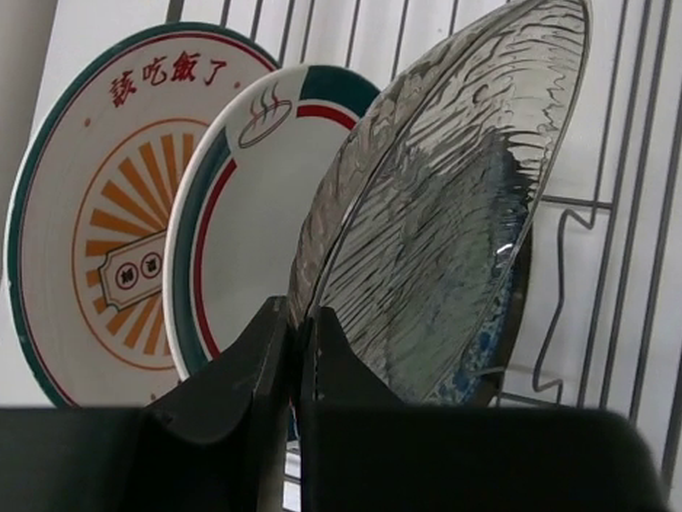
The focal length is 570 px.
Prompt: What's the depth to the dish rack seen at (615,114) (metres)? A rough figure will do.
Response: 0.33 metres

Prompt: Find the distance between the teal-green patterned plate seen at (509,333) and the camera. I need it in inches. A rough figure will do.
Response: 13 inches

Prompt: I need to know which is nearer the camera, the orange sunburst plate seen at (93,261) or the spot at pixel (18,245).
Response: the spot at pixel (18,245)

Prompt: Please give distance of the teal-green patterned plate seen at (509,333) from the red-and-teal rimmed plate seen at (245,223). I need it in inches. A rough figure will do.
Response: 7 inches

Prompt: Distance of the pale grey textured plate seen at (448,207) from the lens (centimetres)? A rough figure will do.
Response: 18 centimetres

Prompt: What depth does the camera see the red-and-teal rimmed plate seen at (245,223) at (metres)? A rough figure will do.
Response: 0.24 metres

